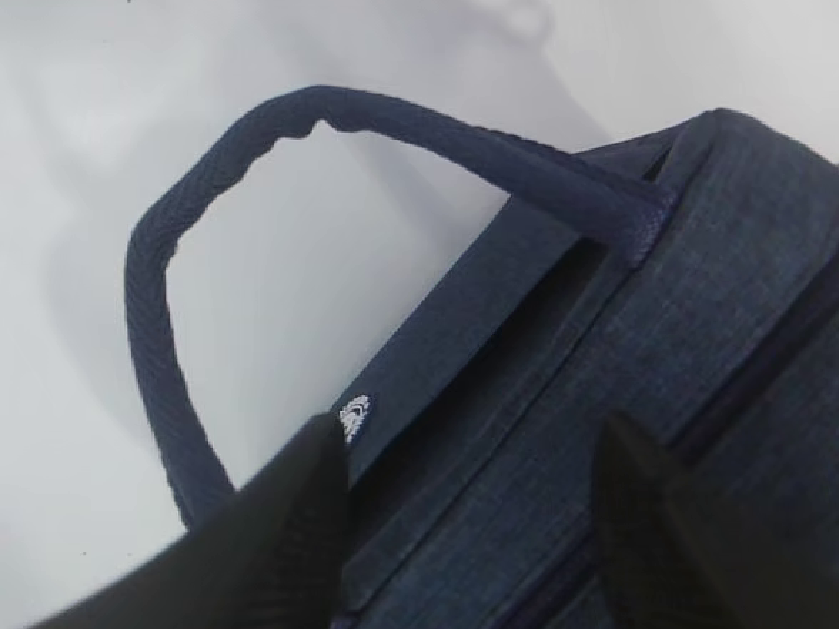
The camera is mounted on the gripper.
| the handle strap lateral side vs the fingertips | right |
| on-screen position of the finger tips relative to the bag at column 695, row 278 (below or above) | below |
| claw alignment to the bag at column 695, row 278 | right by 47 mm / up by 22 mm |
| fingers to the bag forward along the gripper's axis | 40 mm |
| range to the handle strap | 149 mm |
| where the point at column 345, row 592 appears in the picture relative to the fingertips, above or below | below |
